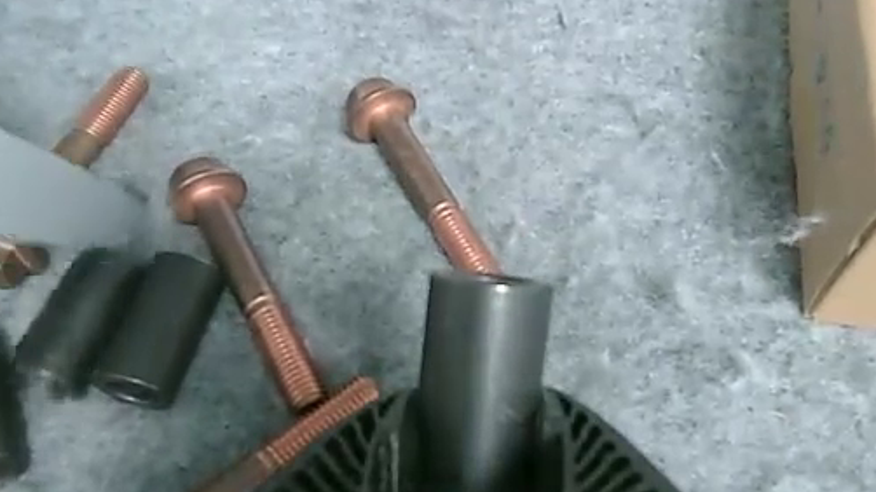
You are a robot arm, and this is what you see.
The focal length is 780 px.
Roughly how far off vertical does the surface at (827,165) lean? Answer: 1°
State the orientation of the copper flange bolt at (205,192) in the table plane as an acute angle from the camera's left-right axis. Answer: 67°
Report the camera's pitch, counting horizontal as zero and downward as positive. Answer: 57°
